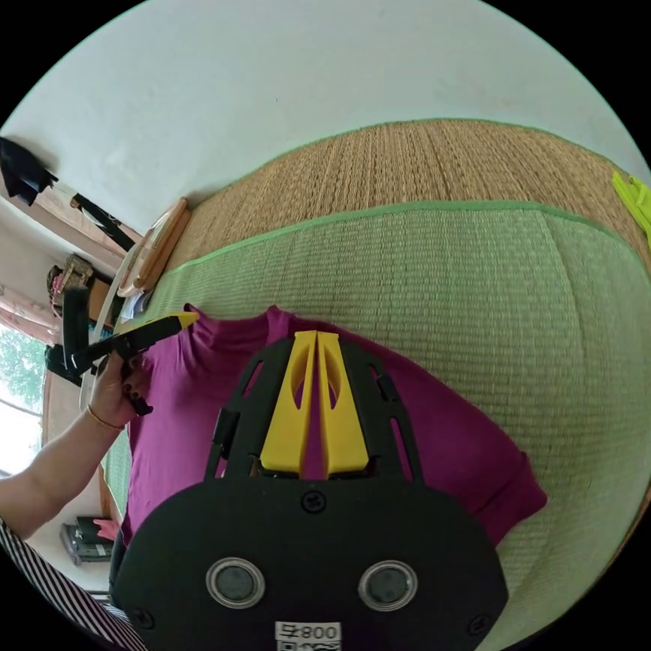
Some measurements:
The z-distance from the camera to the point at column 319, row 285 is 21.6 cm.
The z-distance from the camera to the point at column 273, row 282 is 24.7 cm.
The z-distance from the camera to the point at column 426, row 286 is 16.6 cm.
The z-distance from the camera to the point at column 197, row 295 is 32.5 cm.
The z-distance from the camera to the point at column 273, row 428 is 6.6 cm.
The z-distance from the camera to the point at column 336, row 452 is 6.0 cm.
